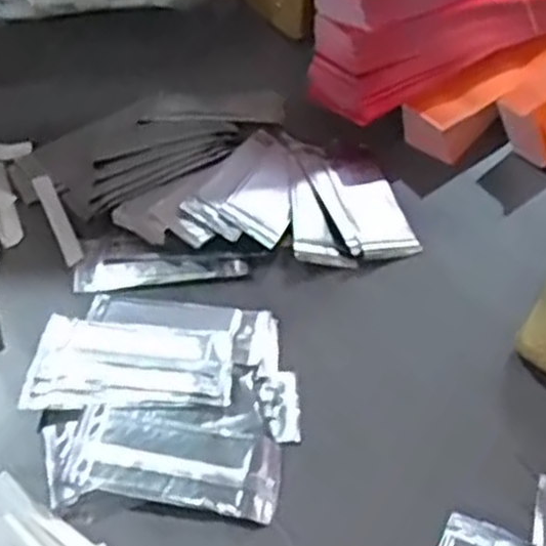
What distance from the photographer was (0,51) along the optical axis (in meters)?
0.757

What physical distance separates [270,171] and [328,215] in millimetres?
58

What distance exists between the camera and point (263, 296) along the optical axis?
0.559 m

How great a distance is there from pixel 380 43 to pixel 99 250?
28.1 centimetres

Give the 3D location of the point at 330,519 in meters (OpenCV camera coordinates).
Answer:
(0.033, 0.140, 0.473)

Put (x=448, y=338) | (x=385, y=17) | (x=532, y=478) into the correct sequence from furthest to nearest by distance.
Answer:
1. (x=385, y=17)
2. (x=448, y=338)
3. (x=532, y=478)

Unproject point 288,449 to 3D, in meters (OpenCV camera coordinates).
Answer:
(0.009, 0.105, 0.495)

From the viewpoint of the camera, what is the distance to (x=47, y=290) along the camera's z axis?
1.864 ft

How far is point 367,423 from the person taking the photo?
51.2 cm

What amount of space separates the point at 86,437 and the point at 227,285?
0.471ft

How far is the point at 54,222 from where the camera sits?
604 mm

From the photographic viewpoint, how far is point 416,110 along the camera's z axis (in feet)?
2.147

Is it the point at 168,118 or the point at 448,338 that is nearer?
the point at 448,338

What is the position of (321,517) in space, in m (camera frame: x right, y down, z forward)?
(0.028, 0.139, 0.474)

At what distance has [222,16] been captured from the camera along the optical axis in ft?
2.467

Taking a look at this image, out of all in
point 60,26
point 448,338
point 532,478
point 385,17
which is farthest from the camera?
point 60,26

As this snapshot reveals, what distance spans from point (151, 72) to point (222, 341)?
1.059 feet

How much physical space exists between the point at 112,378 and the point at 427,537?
20.9 cm

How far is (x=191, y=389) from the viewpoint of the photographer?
1.647ft

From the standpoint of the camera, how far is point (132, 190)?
0.605 m

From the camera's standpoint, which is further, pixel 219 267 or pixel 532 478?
pixel 219 267

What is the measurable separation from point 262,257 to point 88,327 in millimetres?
129

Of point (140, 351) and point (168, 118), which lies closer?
point (140, 351)
